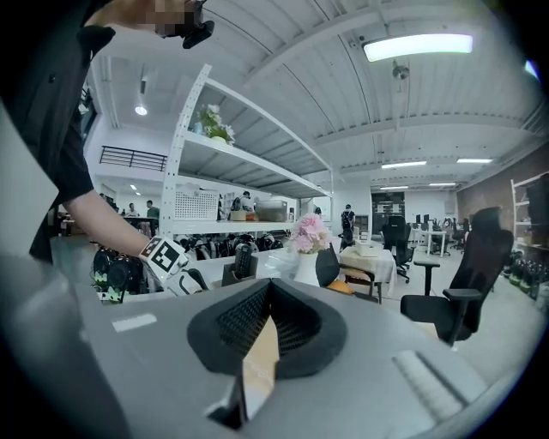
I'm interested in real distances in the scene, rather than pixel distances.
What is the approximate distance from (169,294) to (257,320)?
1.780 ft

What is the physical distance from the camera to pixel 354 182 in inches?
174.31

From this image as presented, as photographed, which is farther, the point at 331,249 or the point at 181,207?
the point at 331,249

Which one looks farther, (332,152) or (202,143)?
(332,152)

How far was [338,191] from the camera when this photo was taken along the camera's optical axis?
16.007ft

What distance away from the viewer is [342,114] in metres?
1.773

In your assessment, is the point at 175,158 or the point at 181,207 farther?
the point at 181,207

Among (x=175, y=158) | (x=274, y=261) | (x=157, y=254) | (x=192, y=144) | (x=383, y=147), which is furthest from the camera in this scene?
(x=383, y=147)

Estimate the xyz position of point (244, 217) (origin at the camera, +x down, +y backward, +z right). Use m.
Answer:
(0.027, -1.240, -0.250)

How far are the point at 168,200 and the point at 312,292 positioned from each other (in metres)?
0.589

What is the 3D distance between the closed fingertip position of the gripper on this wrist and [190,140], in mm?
673

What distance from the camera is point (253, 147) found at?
1.363 m

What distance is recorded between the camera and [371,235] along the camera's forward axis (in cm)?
413.1

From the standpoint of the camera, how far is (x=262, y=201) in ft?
4.914

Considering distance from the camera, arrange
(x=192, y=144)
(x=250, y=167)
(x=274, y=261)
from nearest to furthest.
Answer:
(x=192, y=144)
(x=250, y=167)
(x=274, y=261)

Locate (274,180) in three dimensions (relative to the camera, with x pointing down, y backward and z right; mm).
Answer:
(-341, -1269, 42)

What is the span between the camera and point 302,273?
0.351m

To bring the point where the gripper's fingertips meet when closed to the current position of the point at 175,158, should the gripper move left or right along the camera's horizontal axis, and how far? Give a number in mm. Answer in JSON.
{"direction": "left", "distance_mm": 404}

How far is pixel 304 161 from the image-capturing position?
1.660m

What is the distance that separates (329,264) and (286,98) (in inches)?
91.25

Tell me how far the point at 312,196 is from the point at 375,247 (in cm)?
113.9

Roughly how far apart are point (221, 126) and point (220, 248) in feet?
5.572

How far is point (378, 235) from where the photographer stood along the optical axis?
3947 millimetres

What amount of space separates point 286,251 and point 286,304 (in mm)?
1700

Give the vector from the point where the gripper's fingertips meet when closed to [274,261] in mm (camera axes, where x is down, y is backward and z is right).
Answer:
(429, -1191, 42)

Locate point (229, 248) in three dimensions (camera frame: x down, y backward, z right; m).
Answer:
(0.542, -1.998, -0.663)

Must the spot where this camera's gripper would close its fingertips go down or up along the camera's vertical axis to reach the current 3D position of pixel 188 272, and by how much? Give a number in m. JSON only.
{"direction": "down", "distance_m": 0.099}
